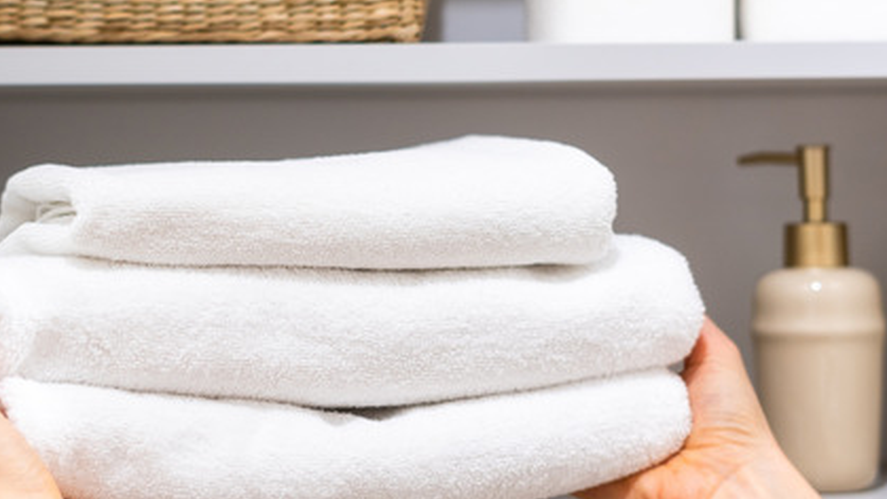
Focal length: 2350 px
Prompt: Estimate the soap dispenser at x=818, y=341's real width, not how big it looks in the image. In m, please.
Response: 0.071 m

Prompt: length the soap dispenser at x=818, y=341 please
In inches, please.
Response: 7.3 in

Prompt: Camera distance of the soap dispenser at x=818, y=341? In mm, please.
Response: 1252 mm

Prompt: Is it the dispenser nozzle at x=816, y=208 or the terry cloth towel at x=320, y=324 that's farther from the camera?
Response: the dispenser nozzle

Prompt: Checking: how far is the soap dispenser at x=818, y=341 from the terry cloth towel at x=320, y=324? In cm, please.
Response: 31.7 cm

